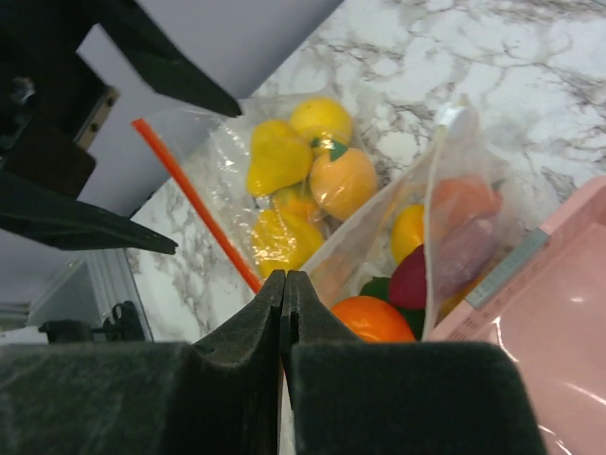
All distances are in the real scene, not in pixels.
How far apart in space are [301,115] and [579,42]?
12.04 inches

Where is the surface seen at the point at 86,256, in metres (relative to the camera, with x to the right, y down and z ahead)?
(-0.419, 0.052, 0.709)

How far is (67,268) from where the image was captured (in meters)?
0.728

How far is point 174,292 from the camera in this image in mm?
573

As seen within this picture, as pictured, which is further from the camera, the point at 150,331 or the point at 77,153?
the point at 150,331

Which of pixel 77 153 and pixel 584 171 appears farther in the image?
pixel 584 171

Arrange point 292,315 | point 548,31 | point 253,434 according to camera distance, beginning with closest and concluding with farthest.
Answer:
point 253,434
point 292,315
point 548,31

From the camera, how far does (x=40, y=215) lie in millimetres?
173

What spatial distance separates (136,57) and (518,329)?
0.376 meters

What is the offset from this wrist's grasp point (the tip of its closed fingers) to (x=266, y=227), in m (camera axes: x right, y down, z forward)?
(-0.034, -0.020, 0.251)

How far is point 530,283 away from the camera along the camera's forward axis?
1.141 feet

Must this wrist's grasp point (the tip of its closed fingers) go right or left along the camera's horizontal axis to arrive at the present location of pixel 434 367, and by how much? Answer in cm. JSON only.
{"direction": "right", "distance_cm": 1.8}

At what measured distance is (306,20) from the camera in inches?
23.76

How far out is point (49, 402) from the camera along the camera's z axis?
0.102ft

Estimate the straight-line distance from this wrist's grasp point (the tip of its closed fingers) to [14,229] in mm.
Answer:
154

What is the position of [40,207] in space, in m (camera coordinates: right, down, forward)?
(-0.124, -0.010, 0.172)

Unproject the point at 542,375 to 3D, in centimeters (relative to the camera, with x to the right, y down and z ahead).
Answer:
(21.0, 12.9, 32.5)

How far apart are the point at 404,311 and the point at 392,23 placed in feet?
1.363

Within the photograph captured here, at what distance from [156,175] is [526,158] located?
0.590 metres

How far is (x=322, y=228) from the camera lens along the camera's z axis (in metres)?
0.412

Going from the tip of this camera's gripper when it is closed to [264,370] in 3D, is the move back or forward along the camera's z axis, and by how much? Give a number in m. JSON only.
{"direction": "back", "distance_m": 0.097}

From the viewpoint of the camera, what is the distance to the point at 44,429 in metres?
0.030

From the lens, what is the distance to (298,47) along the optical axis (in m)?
0.593

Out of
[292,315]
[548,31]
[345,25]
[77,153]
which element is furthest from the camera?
[345,25]

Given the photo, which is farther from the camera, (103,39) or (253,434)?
(103,39)

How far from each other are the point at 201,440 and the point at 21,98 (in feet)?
0.755

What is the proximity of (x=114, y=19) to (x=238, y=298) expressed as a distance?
37.8 centimetres
